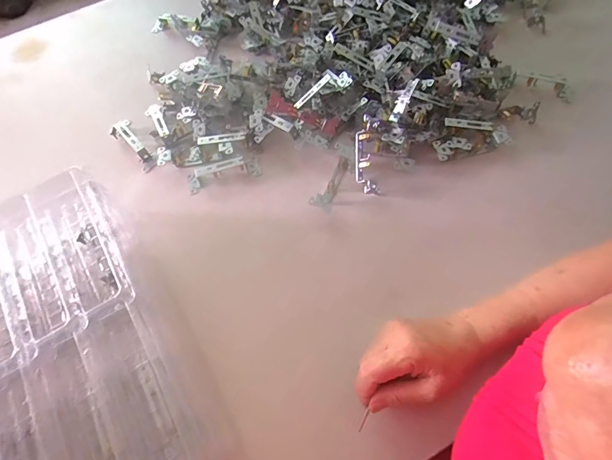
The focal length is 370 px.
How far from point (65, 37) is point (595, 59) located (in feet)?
2.97

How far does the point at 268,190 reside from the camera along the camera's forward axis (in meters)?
0.54

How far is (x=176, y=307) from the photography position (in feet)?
1.48

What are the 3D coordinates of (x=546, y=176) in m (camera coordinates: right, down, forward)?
(0.346, -0.076, 0.538)

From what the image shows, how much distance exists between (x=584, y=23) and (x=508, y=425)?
698 millimetres

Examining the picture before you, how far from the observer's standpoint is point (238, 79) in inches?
23.27

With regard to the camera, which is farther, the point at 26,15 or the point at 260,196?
the point at 26,15

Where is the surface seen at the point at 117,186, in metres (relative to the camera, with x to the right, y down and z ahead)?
(-0.278, -0.064, 0.552)

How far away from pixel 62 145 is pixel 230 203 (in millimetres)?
293

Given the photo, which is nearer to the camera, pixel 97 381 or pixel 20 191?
pixel 97 381

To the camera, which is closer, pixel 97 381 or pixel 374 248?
pixel 97 381

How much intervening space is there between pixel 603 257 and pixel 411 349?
0.22 m

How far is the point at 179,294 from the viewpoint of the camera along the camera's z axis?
1.502ft

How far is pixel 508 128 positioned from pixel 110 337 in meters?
0.57

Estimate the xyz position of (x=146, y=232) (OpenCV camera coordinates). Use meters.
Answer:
(-0.216, 0.004, 0.505)

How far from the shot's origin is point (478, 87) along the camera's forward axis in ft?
1.84

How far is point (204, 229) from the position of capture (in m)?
0.51

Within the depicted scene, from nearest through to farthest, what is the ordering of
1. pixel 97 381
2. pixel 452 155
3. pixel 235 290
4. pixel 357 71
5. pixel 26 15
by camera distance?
pixel 97 381
pixel 235 290
pixel 452 155
pixel 357 71
pixel 26 15

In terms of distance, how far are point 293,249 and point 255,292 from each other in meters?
0.08

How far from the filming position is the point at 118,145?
578 mm

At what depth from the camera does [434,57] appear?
1.911 ft

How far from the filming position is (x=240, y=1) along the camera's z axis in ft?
2.15

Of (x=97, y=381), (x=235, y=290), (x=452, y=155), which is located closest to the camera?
(x=97, y=381)
